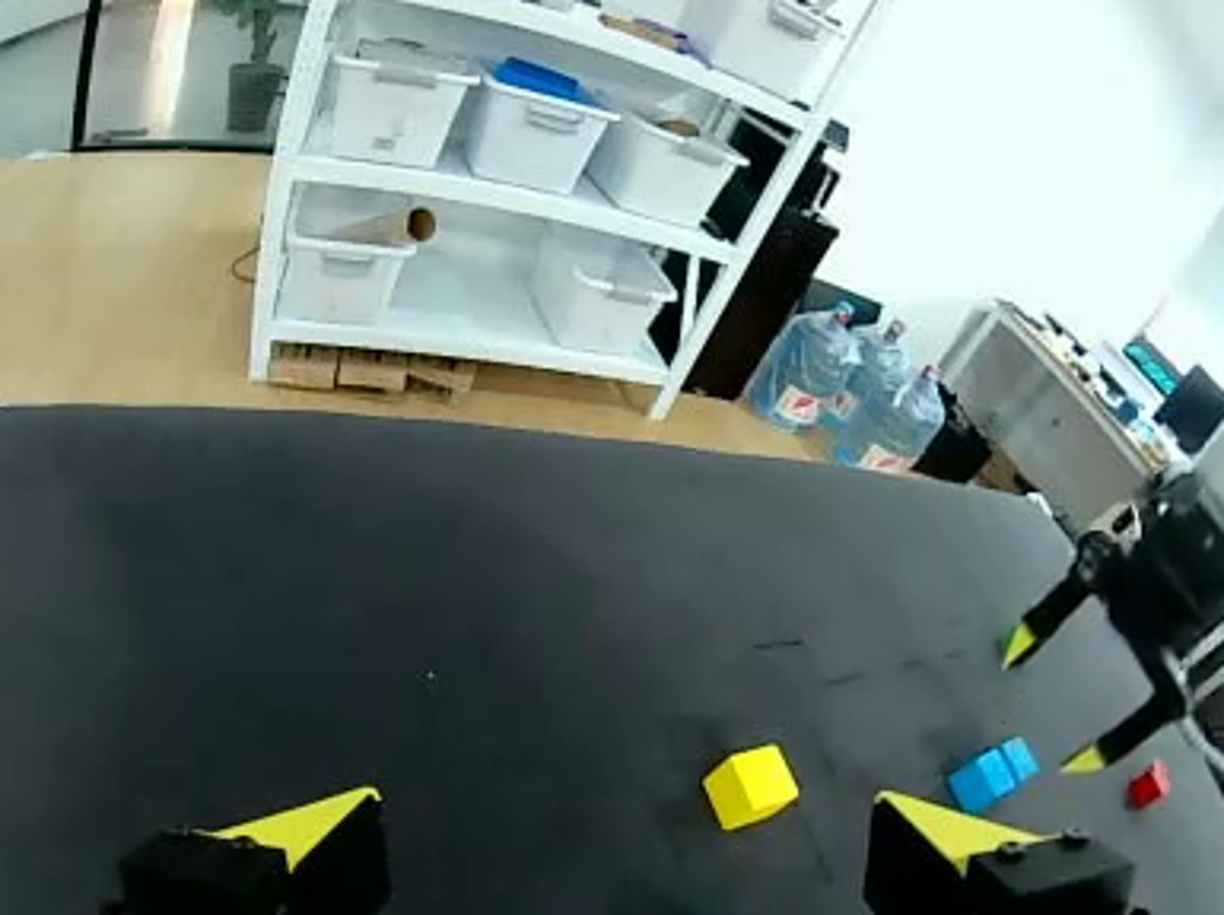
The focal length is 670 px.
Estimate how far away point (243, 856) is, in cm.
6.9
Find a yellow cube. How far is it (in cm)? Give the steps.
Position in the image: (755, 783)
Edges: (714, 803), (785, 767)
Apparent span = √((785 − 714)² + (803 − 767)²) = 80 px
Real span ≈ 3.9 cm
Depth = focal length × real span ÷ apparent span = 670 × 3.9 ÷ 80 = 32.7 cm
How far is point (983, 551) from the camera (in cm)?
64.4
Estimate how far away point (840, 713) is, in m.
0.40
